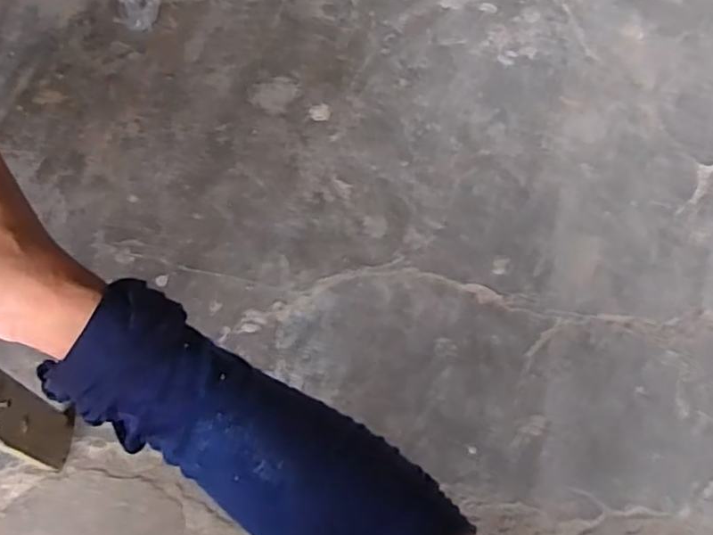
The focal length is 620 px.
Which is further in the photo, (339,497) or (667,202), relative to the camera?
(667,202)

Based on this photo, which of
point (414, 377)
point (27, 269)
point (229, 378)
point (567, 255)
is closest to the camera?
point (27, 269)

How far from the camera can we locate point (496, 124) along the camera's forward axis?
908mm

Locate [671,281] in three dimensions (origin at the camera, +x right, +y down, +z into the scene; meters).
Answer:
(0.375, 0.013, 0.840)

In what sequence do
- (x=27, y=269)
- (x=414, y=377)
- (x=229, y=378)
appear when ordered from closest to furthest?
(x=27, y=269) → (x=229, y=378) → (x=414, y=377)

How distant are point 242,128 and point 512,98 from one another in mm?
390

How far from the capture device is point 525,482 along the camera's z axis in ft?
2.362

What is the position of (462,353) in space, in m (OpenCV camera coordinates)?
(0.116, 0.098, 0.767)

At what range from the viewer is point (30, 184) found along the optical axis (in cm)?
75.6

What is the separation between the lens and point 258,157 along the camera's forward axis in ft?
2.767

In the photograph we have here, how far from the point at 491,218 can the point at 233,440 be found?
61.7cm

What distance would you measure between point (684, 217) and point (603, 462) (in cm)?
34.7

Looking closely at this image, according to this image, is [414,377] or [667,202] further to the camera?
[667,202]

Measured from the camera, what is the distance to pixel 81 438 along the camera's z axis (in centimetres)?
67.6

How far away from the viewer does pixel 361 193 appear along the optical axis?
0.844 metres

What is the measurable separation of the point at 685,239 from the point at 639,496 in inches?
12.97

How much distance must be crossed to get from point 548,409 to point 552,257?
0.636 feet

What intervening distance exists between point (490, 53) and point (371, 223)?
0.341 metres

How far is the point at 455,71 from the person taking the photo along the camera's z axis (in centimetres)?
93.1

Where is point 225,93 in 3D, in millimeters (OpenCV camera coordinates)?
(-196, -257, 874)

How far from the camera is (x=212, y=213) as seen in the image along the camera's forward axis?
80.0cm

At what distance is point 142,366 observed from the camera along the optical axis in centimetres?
27.6

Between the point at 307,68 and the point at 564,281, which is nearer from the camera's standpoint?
the point at 564,281
